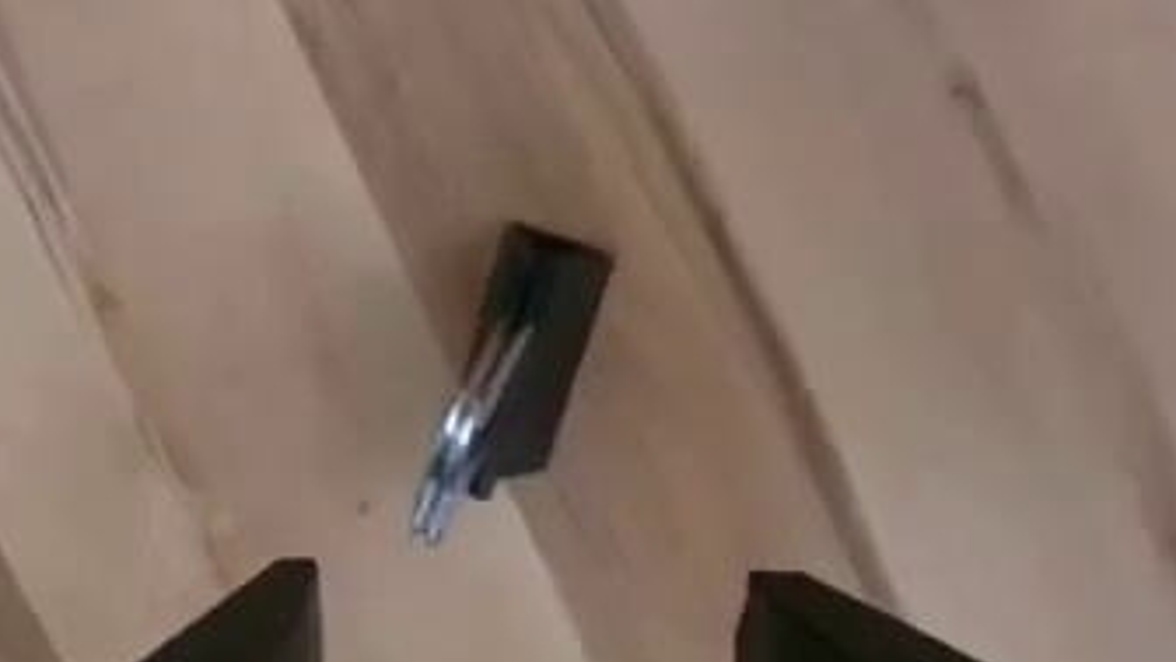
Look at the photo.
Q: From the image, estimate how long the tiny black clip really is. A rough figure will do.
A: approx. 4 centimeters
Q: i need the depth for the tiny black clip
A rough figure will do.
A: approx. 15 centimeters
